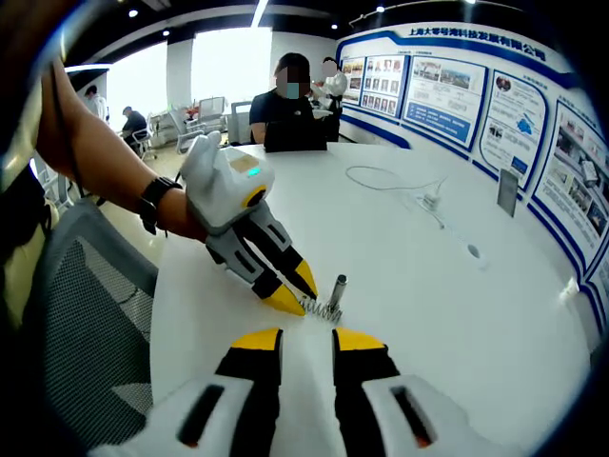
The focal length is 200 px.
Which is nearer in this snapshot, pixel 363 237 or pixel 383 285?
pixel 383 285

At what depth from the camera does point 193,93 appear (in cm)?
288.9

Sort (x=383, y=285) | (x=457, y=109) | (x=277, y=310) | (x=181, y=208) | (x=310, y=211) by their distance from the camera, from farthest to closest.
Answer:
(x=457, y=109), (x=310, y=211), (x=383, y=285), (x=277, y=310), (x=181, y=208)

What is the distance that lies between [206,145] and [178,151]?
236.9 centimetres

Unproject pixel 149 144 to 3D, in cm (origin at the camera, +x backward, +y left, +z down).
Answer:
(-304.8, 350.4, -200.7)

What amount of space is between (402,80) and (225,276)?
10.668 ft

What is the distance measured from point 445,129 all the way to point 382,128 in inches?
50.20

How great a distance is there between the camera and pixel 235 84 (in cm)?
309.2

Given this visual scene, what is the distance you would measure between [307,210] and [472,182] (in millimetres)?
958

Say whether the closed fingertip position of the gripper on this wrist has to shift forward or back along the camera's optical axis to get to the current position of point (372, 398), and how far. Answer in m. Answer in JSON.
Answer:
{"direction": "back", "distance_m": 0.081}

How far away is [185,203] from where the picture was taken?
0.592 ft

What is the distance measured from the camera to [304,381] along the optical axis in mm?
162

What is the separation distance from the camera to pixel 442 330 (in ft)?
0.673

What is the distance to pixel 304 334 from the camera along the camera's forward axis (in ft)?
0.666

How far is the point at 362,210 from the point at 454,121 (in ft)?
7.508

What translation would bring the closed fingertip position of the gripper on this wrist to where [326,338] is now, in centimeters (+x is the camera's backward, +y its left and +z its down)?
(-7.6, -1.7, 5.4)

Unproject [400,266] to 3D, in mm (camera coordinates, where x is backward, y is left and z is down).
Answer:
(-294, -147, 50)

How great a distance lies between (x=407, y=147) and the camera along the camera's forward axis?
239.7cm

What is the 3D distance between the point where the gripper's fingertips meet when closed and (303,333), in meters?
0.093

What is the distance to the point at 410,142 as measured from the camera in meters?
2.320

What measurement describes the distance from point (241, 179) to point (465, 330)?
342 mm

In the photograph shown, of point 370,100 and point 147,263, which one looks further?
point 370,100

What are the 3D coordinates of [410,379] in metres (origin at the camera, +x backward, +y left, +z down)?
(-0.048, -0.035, 0.049)

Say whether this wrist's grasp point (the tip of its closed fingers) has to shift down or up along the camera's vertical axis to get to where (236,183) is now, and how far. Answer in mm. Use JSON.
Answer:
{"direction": "up", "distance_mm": 101}

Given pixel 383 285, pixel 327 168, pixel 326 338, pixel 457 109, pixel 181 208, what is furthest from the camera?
pixel 457 109

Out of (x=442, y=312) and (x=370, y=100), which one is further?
(x=370, y=100)

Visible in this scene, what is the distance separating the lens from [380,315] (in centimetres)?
22.6
